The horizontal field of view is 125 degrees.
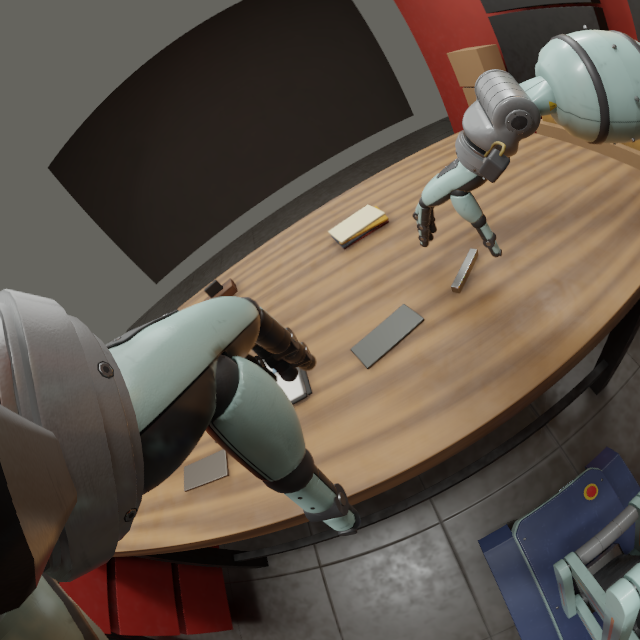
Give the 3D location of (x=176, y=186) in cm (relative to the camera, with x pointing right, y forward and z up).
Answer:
(-213.1, 369.9, 198.3)

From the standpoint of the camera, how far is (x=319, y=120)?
3.631 metres

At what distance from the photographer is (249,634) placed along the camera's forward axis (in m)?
0.717

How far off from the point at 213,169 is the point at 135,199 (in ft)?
4.294

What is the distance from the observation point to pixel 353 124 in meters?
3.764

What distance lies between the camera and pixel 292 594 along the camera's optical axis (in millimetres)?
814

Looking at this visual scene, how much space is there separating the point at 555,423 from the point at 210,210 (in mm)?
4644

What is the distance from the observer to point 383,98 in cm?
356.2

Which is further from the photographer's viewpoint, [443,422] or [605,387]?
[605,387]

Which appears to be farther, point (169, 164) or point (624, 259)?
point (169, 164)

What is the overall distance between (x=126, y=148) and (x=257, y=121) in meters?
1.973

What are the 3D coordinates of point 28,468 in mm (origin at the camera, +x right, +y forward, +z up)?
(-21, 12, -11)

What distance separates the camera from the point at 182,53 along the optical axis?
98.27 inches

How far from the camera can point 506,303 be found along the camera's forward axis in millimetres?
349

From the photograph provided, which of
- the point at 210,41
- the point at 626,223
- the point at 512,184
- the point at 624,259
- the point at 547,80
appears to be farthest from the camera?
the point at 210,41

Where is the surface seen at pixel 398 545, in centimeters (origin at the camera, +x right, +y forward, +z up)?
(28.0, 80.6, -80.3)

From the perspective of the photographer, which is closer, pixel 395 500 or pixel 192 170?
pixel 395 500

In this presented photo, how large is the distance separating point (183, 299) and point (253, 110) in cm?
278.5

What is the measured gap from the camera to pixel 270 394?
91 millimetres

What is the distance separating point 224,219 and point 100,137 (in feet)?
8.054

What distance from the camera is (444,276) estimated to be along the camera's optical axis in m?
0.438

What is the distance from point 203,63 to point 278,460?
4.655m

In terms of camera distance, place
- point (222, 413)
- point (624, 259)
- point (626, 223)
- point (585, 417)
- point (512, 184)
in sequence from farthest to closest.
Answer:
point (585, 417), point (512, 184), point (626, 223), point (624, 259), point (222, 413)
